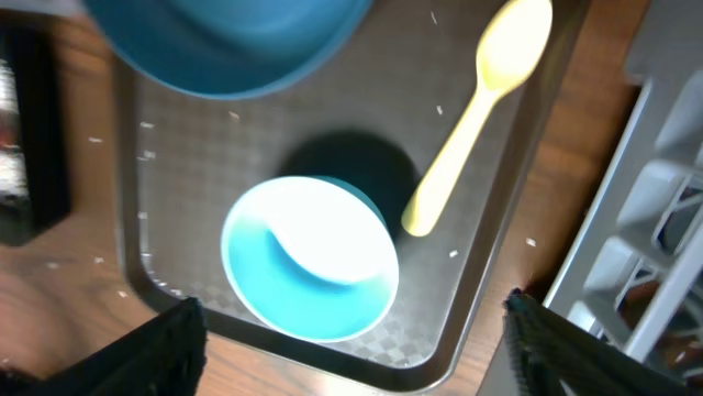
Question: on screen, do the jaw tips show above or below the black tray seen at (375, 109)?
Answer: Below

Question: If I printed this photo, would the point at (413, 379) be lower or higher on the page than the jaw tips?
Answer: Lower

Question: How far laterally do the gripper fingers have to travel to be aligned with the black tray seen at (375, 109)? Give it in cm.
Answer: 1.7cm right

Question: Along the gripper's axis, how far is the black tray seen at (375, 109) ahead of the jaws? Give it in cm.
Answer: Approx. 16.9cm

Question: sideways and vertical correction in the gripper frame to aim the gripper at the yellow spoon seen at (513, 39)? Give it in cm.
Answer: 9.3cm right, 6.9cm up

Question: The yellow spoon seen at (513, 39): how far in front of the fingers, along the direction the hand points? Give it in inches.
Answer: Approx. 5.8in

